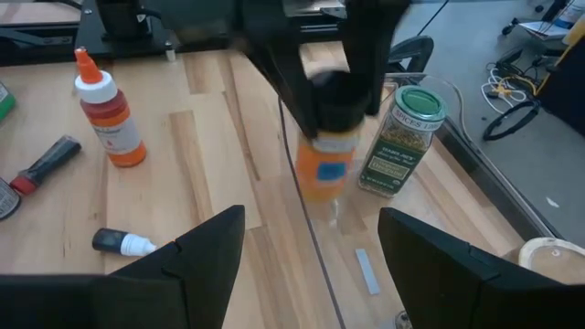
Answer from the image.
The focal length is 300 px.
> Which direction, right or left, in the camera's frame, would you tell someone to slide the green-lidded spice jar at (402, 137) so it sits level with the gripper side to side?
left
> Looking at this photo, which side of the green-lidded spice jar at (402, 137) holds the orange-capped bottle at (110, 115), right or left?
left
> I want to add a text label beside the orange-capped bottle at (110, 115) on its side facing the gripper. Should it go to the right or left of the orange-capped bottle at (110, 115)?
right
